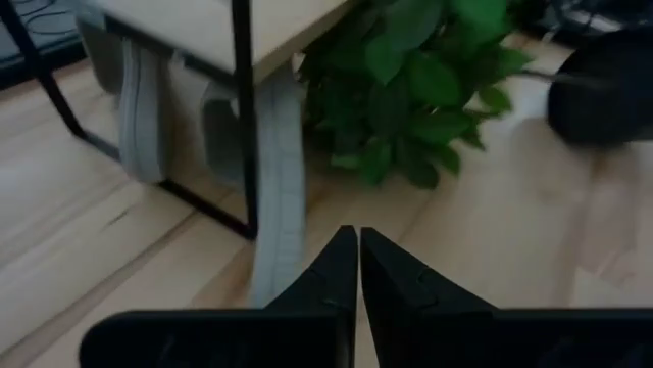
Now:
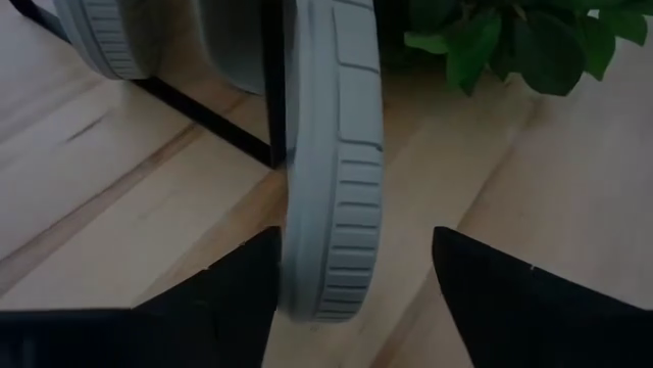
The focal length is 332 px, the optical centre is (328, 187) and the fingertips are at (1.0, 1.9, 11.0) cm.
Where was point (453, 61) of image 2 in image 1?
[364, 169]
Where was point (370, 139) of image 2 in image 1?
[296, 231]
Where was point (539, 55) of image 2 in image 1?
[413, 167]
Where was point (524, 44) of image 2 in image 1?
[405, 160]
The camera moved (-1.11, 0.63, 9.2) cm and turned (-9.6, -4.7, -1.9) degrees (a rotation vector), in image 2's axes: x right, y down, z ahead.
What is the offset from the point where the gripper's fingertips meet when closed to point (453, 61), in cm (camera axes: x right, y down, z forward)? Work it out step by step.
Match in image 1: (364, 169)
Lens distortion: small
Without the rotation = (364, 169) rotated by (9.6, 4.7, 1.9) degrees = (395, 113)
Disparity in x = 395 - 453 = -58 px
Pixels from centre = 395 - 328 = 67 px
Depth = (focal length * move right - pixels from centre * move ahead) / disparity = (332 * (-1.11) - 67 * 9.2) / (-58) = (-368.52 - 616.4) / (-58) = -984.92 / (-58) = 17.0 cm
Right of the camera = (x - centre x) * depth / focal length = (453 - 328) * 17.0 / 332 = 6.4 cm
Down from the camera = (y - centre y) * depth / focal length = (61 - 187) * 17.0 / 332 = -6.5 cm
Offset = (right, down, depth) - fingertips = (6.4, -6.5, 17.0) - (1.0, 1.9, 11.0) = (5.4, -8.4, 6.0) cm
Between the fingers? no
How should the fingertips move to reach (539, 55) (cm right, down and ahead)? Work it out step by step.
Match in image 1: (413, 167)
Lens distortion: small
Without the rotation = (413, 167) rotated by (9.6, 4.7, 1.9) degrees = (447, 112)
Disparity in x = 447 - 539 = -92 px
Pixels from centre = 447 - 328 = 119 px
Depth = (focal length * move right - pixels from centre * move ahead) / disparity = (332 * (-1.11) - 119 * 9.2) / (-92) = (-368.52 - 1094.8) / (-92) = -1463.32 / (-92) = 15.9 cm
Right of the camera = (x - centre x) * depth / focal length = (539 - 328) * 15.9 / 332 = 10.1 cm
Down from the camera = (y - centre y) * depth / focal length = (55 - 187) * 15.9 / 332 = -6.3 cm
Offset = (right, down, depth) - fingertips = (10.1, -6.3, 15.9) - (1.0, 1.9, 11.0) = (9.1, -8.2, 4.9) cm
Between the fingers? no
